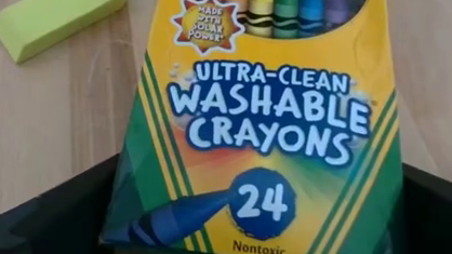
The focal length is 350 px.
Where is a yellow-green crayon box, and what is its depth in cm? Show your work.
Location: (260, 179)
Edges: (136, 94), (398, 125)
Size in pixels = √((398 − 136)² + (125 − 94)²) = 264 px
Physical size ≈ 6.9 cm
Depth = focal length × physical size / size in pixels = 350 × 6.9 / 264 = 9.1 cm
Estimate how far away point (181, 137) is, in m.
0.09
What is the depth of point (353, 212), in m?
0.08
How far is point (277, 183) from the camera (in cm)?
8.3
